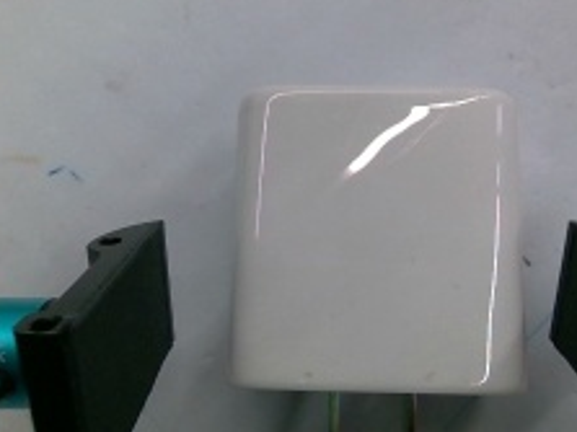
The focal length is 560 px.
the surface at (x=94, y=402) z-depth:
69 mm.
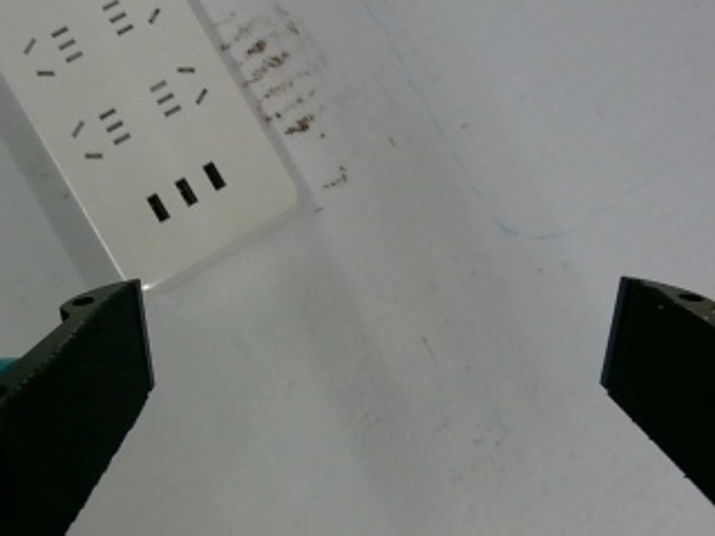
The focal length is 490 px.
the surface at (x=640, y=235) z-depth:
265 mm.
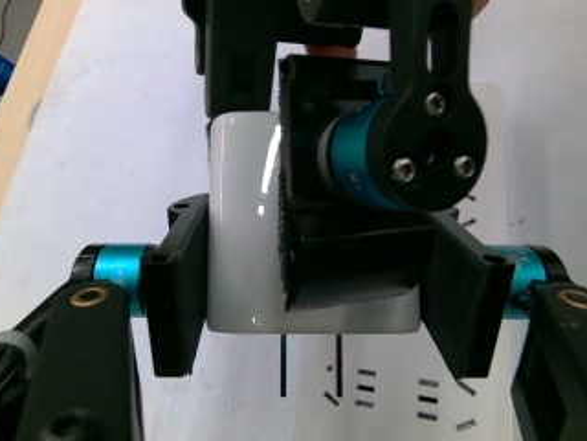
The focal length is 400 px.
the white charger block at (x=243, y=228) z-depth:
85 mm.
